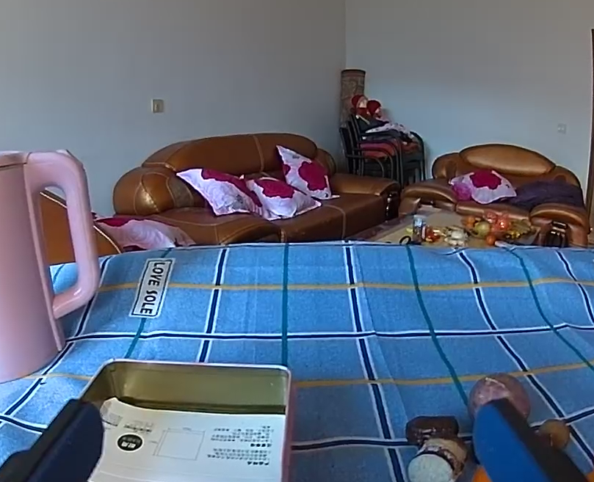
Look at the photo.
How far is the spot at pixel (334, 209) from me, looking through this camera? 2.97 meters
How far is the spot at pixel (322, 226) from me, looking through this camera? 2.73 meters
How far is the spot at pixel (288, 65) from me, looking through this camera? 3.81 meters
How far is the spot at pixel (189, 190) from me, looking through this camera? 2.50 meters
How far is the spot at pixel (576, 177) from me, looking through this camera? 3.58 meters
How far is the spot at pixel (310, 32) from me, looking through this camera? 4.02 meters
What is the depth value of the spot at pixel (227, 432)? 0.31 meters
